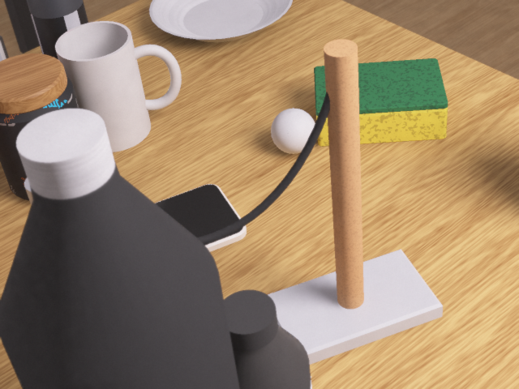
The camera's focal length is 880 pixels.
The ball at x=292, y=130 lies at roughly 30 inches from the camera.
Measured from the camera, the closer of the mug at x=113, y=79 and the point at x=437, y=300 is the point at x=437, y=300.
Measured from the camera, the point at x=179, y=138 is 32 inches away.
Measured in 3D, the distance from the sponge at x=395, y=101 to the ball at x=292, y=130 is 4 inches.
